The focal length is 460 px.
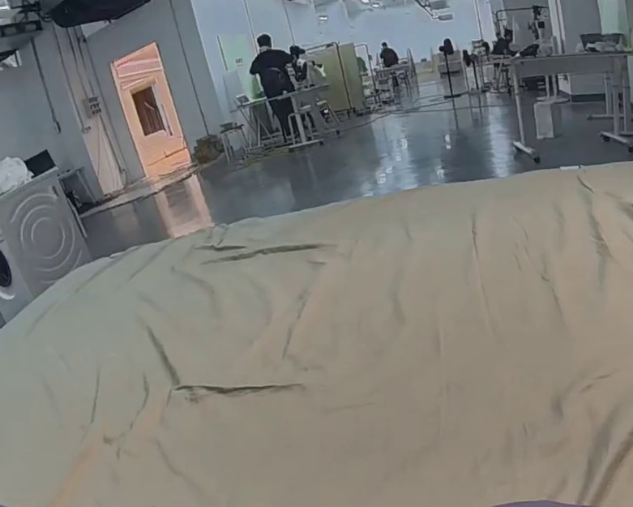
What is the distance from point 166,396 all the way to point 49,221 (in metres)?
2.690

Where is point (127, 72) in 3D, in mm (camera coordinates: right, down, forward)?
(-3316, -3213, 7434)

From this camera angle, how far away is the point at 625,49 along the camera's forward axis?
2812mm

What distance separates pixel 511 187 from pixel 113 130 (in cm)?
809.6

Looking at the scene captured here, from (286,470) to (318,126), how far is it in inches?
242.25

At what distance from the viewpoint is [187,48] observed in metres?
6.930

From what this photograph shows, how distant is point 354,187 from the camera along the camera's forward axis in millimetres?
3476

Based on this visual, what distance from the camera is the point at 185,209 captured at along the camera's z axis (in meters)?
4.694

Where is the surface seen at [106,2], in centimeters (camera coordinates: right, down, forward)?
(-340.2, -405.8, 637.1)

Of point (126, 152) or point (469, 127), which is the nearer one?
point (469, 127)

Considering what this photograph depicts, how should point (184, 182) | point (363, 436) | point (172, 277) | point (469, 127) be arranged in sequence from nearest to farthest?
point (363, 436) < point (172, 277) < point (469, 127) < point (184, 182)

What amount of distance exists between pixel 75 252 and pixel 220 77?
16.475 feet

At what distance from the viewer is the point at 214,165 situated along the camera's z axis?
22.164 feet

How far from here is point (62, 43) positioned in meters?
6.817

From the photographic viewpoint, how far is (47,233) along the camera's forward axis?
8.929ft

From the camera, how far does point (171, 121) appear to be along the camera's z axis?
7.594 m

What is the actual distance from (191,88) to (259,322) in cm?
731.1

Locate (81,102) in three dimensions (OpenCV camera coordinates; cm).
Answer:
(-404.6, -269.6, 721.6)

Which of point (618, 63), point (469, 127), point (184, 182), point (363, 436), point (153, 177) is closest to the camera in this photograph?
point (363, 436)

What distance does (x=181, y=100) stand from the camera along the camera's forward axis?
7.271m

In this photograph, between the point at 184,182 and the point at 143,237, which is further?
the point at 184,182

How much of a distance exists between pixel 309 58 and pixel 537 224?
21.871ft

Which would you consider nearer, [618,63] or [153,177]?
[618,63]
